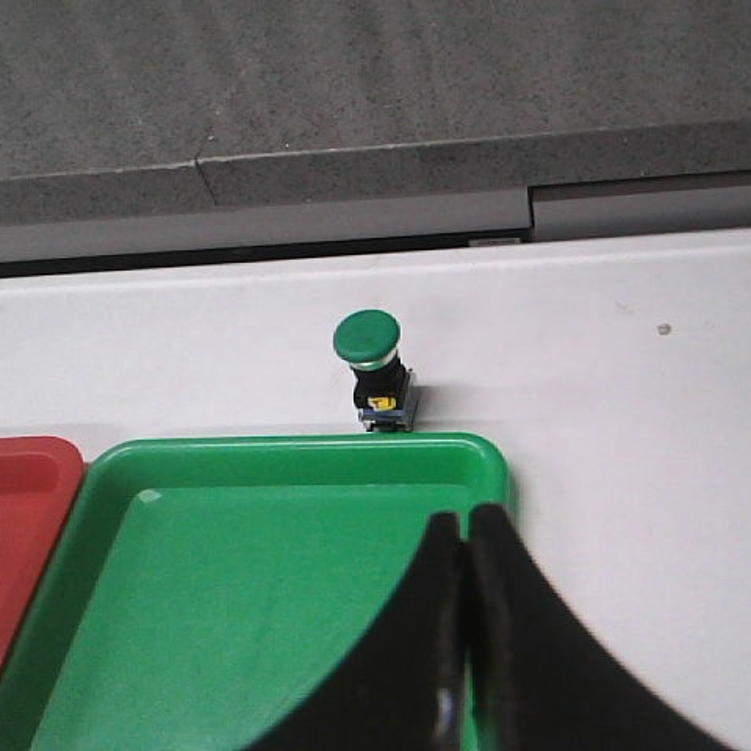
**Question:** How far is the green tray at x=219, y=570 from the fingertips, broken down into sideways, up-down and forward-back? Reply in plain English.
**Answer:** That's 13.8 centimetres left, 19.0 centimetres down and 26.2 centimetres forward.

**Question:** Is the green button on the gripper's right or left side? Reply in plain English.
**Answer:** I'm going with left.

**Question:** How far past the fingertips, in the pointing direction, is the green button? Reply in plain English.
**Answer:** About 30.5 centimetres along the axis.

